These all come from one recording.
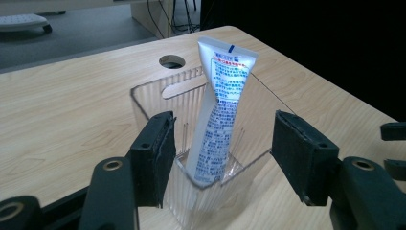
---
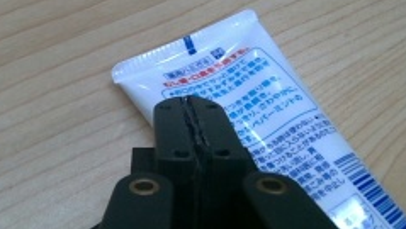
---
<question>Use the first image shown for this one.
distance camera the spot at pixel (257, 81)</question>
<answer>197mm.</answer>
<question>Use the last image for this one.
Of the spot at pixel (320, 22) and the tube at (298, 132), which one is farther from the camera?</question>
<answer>The spot at pixel (320, 22).</answer>
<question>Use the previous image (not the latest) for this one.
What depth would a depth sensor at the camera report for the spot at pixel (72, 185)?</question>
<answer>211mm.</answer>
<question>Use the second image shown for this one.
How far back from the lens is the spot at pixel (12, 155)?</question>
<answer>115mm.</answer>
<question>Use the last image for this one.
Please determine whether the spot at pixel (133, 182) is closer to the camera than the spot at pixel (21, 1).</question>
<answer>Yes.</answer>
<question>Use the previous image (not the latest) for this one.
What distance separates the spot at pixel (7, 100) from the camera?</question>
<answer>275mm.</answer>
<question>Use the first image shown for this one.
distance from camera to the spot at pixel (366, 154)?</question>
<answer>296mm.</answer>
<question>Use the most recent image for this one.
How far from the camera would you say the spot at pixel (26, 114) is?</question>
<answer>121mm.</answer>
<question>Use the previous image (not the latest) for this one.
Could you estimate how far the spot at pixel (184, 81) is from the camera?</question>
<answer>176mm.</answer>
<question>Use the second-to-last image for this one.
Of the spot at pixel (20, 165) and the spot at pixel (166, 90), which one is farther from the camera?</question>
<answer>The spot at pixel (20, 165).</answer>
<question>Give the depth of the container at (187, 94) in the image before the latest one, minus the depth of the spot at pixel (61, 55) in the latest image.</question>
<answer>54mm.</answer>
